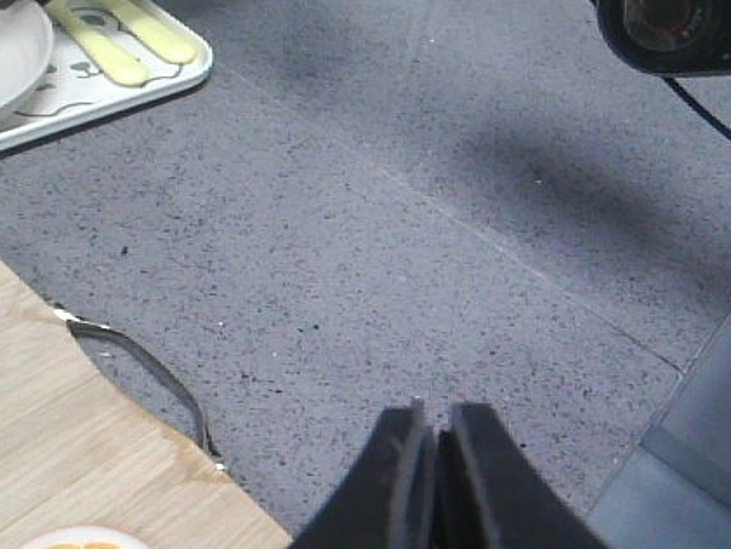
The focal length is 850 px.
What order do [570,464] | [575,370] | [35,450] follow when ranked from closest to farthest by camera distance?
[35,450] → [570,464] → [575,370]

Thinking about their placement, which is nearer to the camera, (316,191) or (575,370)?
(575,370)

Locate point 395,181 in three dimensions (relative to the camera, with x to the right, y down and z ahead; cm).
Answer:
(1.7, -5.5, 49.9)

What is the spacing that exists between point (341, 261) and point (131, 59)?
19.4 cm

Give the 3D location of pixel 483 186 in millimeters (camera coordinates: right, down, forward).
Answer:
(72, -53, 512)

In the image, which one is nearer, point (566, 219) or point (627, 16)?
point (627, 16)

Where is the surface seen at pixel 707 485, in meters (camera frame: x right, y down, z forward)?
(0.548, 0.339, 1.337)

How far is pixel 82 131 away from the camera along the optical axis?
18.98 inches

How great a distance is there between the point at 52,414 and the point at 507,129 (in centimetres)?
34.8

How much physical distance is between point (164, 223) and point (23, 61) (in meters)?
0.147

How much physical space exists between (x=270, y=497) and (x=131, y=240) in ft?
0.514

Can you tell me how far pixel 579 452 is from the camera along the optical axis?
378mm

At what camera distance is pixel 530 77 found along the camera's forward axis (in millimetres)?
622

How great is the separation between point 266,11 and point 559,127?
22.6 centimetres

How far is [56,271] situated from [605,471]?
0.264 meters

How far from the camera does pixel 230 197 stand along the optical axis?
18.21 inches

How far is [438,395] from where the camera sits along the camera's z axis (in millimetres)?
389

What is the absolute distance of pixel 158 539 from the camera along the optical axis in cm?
30.1

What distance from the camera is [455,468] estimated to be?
0.108 m

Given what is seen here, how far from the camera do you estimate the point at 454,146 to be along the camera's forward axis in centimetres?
53.7

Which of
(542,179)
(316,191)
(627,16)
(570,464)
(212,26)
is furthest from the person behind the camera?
(212,26)

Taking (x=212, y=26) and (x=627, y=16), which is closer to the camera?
(x=627, y=16)

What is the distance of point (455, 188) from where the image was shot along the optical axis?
0.505 meters
